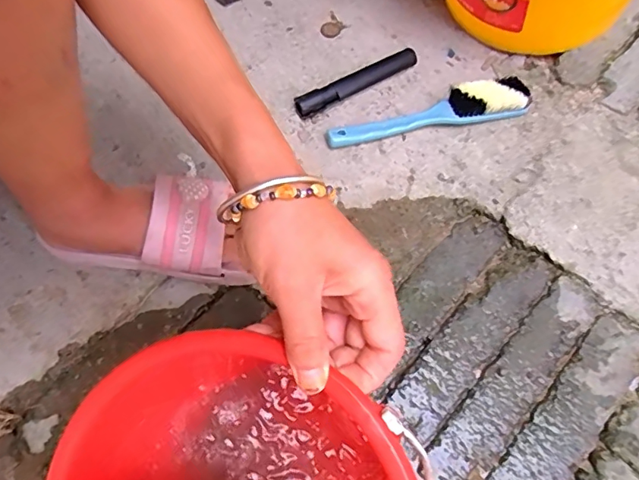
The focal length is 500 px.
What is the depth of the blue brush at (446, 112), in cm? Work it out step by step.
Edges: (328, 130), (530, 93)
Actual span across the view ≈ 22.7 cm
Span in pixels = √((530 - 328)² + (130 - 93)²) = 205 px
Depth = focal length · actual span / span in pixels = 500 · 22.7 / 205 = 55.4 cm
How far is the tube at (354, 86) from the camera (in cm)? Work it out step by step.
Edges: (295, 110), (416, 56)
Actual span across the view ≈ 15.3 cm
Span in pixels = √((416 - 295)² + (110 - 56)²) = 133 px
Depth = focal length · actual span / span in pixels = 500 · 15.3 / 133 = 57.5 cm
